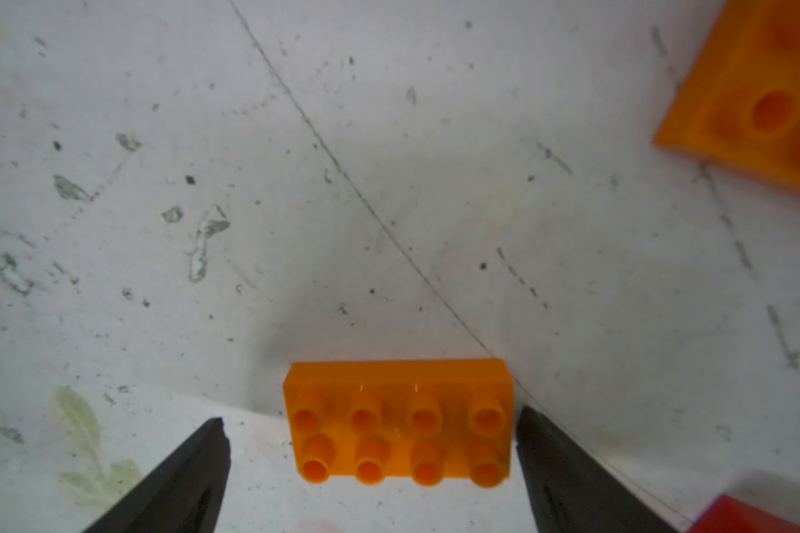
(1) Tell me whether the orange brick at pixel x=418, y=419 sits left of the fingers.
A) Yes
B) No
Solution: B
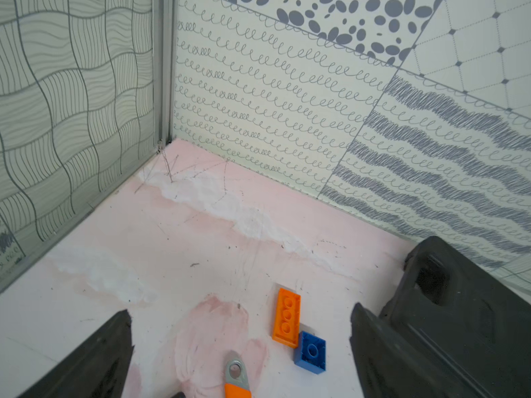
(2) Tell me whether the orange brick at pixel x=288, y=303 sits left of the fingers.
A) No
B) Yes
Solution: A
